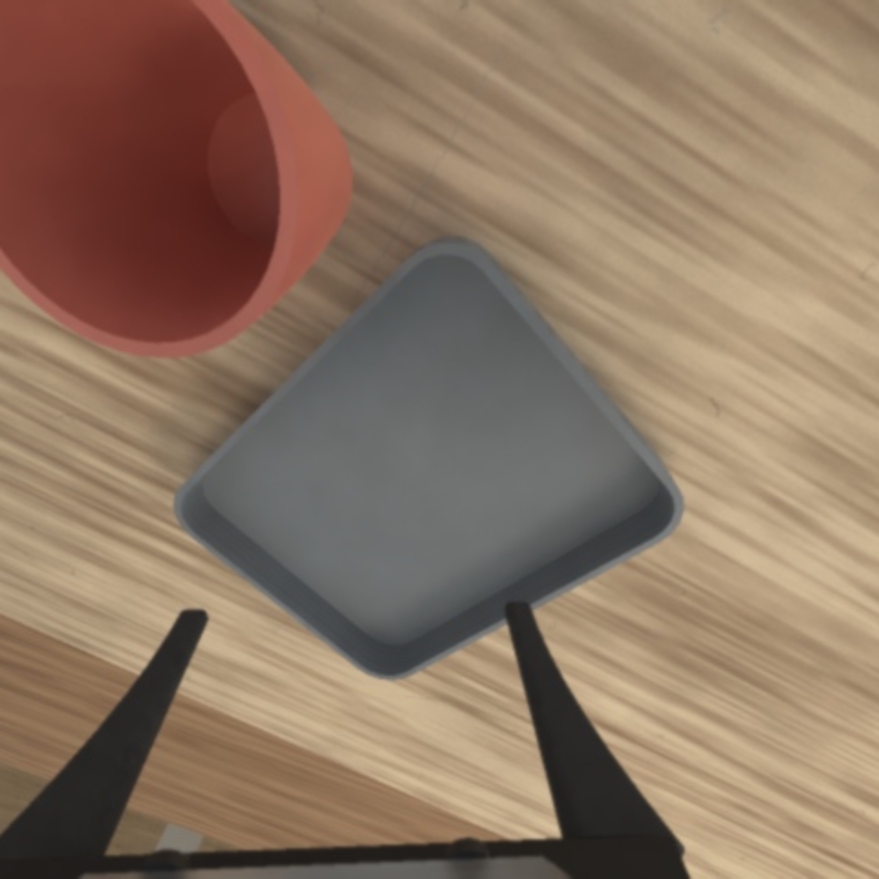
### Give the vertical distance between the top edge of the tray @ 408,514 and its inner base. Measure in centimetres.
1.5 cm

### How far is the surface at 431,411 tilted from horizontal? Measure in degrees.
0°

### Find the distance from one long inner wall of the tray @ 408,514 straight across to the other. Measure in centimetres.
10.7 cm

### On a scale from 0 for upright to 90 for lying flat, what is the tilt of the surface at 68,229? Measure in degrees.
6°

